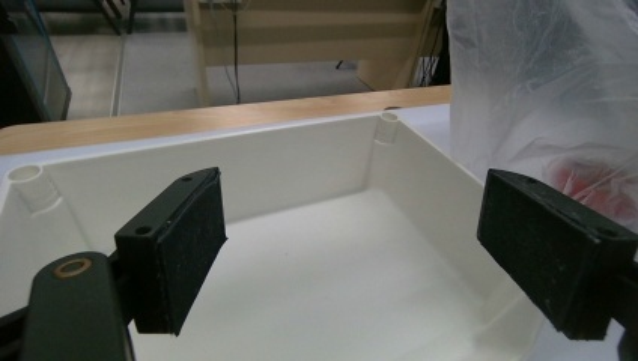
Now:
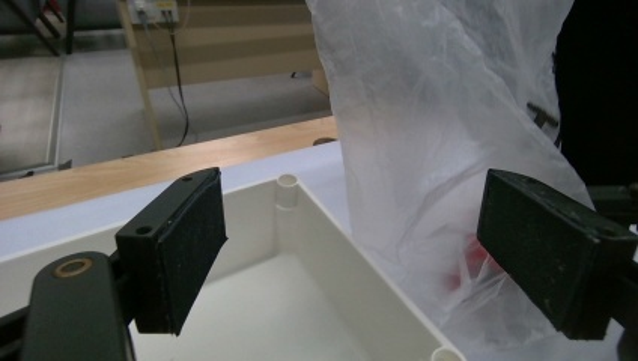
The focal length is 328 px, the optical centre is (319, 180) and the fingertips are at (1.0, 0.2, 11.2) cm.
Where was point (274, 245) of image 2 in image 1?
[364, 181]
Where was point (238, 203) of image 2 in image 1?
[333, 136]
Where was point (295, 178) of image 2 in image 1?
[395, 115]
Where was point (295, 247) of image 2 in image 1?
[387, 184]
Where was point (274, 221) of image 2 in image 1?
[370, 156]
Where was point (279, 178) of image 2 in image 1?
[381, 114]
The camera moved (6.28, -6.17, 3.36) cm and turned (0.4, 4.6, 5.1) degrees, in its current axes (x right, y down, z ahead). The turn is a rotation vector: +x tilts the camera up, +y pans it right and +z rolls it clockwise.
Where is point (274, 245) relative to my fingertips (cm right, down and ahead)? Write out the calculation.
Same point in image 1: (364, 181)
Lens distortion: small
Without the rotation = (364, 181) rotated by (-0.4, -4.6, -5.1) degrees = (337, 180)
Parallax in y = 180 - 245 = -65 px
Pixels from centre = 180 - 180 = 0 px
Depth = (focal length * move down - pixels from centre * move ahead) / parallax = (328 * (-6.17) - 0 * 3.36) / (-65) = (-2023.76 - 0) / (-65) = -2023.76 / (-65) = 31.1 cm
Right of the camera = (x - centre x) * depth / focal length = (274 - 319) * 31.1 / 328 = -4.3 cm
Down from the camera = (y - centre y) * depth / focal length = (245 - 180) * 31.1 / 328 = 6.2 cm
Offset = (right, down, depth) - fingertips = (-4.3, 6.2, 31.1) - (1.0, 0.2, 11.2) = (-5.3, 6.0, 19.9) cm
Between the fingers? no
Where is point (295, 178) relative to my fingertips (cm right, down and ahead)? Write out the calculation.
Same point in image 1: (395, 115)
Lens distortion: small
Without the rotation = (395, 115) rotated by (-0.4, -4.6, -5.1) degrees = (362, 113)
Parallax in x = 362 - 295 = 67 px
Pixels from centre = 362 - 319 = 43 px
Depth = (focal length * move right - pixels from centre * move ahead) / parallax = (328 * 6.28 - 43 * 3.36) / 67 = (2059.84 - 144.48) / 67 = 1915.36 / 67 = 28.6 cm
Right of the camera = (x - centre x) * depth / focal length = (295 - 319) * 28.6 / 328 = -2.1 cm
Down from the camera = (y - centre y) * depth / focal length = (178 - 180) * 28.6 / 328 = -0.2 cm
Offset = (right, down, depth) - fingertips = (-2.1, -0.2, 28.6) - (1.0, 0.2, 11.2) = (-3.1, -0.4, 17.4) cm
Between the fingers? no
